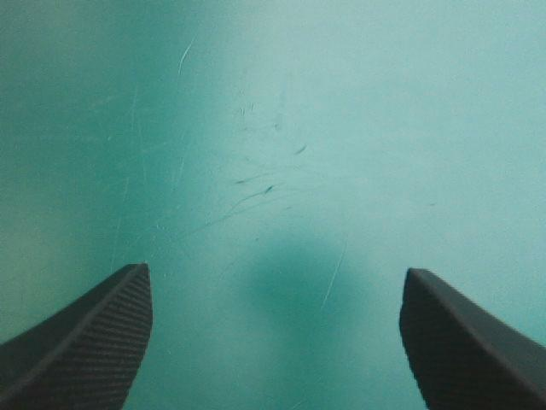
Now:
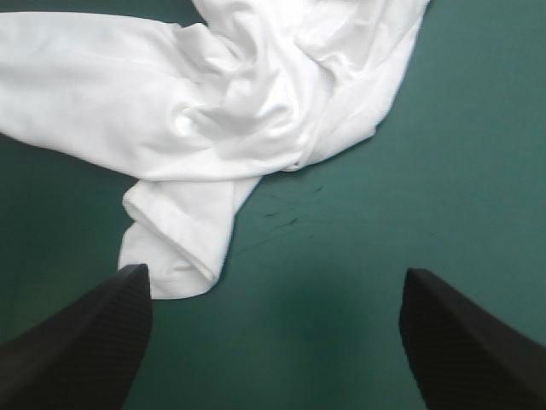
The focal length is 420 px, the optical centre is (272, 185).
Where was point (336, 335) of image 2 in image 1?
[317, 323]
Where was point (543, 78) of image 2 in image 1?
out of view
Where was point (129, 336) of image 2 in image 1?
on the gripper
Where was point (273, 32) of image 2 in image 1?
out of view
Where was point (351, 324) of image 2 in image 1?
[335, 310]
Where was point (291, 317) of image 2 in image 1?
[264, 302]
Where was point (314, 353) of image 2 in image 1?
[291, 344]
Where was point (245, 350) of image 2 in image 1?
[209, 341]
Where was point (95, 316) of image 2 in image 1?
on the gripper
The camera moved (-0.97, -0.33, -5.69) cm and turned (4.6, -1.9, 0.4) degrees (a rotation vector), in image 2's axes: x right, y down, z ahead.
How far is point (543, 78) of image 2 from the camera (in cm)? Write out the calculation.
Same point in image 1: out of view, so can't triangulate
Estimated depth ≈ 33.6 cm
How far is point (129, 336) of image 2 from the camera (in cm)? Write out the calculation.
Same point in image 1: it moves with the camera, so can't triangulate
Estimated depth ≈ 10.5 cm
